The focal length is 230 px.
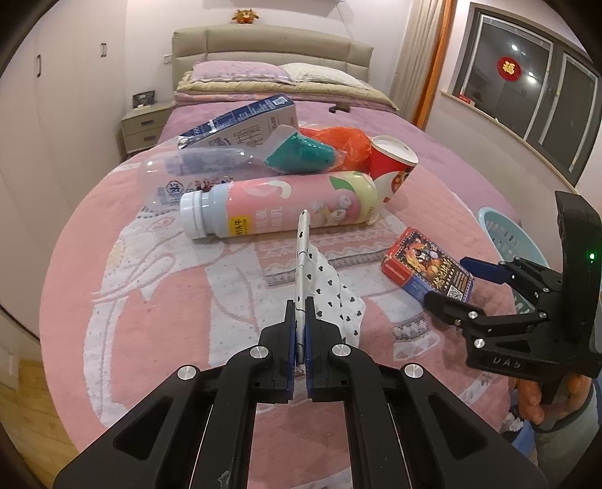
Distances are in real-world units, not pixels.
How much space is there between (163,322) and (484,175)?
229.7cm

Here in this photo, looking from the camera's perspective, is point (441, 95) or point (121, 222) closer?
point (121, 222)

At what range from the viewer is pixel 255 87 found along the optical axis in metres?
1.197

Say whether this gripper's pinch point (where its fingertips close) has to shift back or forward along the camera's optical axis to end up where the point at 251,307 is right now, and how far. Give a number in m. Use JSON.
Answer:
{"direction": "forward", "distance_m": 0.033}

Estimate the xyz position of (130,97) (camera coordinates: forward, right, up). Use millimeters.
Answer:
(1343, -1581, 1410)

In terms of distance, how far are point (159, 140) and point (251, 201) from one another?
0.951 metres

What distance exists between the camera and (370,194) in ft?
0.660

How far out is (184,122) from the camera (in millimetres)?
881

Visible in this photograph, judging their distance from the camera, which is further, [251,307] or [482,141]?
[482,141]

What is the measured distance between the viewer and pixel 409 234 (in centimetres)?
20.6

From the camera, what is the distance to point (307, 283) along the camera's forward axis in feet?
0.454

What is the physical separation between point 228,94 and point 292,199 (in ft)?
4.642

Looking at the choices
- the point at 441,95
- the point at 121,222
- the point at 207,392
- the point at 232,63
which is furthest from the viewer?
the point at 441,95

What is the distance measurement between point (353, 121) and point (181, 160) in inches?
48.26

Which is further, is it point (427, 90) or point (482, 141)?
point (427, 90)

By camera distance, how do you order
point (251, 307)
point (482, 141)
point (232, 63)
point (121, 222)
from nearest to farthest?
point (251, 307), point (121, 222), point (232, 63), point (482, 141)

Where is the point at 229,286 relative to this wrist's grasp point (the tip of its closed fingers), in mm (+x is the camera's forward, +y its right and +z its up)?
(40, -55, 6)

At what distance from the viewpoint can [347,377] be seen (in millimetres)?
67

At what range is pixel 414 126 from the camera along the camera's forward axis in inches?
56.01

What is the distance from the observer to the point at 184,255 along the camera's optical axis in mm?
181

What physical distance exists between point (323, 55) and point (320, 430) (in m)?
2.418

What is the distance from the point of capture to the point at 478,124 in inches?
54.33

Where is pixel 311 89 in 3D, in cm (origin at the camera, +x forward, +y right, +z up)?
(132.3, 7.1, 110.2)

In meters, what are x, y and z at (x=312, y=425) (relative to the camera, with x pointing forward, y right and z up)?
(0.115, 0.007, -0.111)

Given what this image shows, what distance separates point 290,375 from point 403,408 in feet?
0.129

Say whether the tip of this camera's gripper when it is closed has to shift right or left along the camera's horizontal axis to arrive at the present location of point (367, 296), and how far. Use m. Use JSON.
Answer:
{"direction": "right", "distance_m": 0.055}

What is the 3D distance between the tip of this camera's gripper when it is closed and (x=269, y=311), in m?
0.041
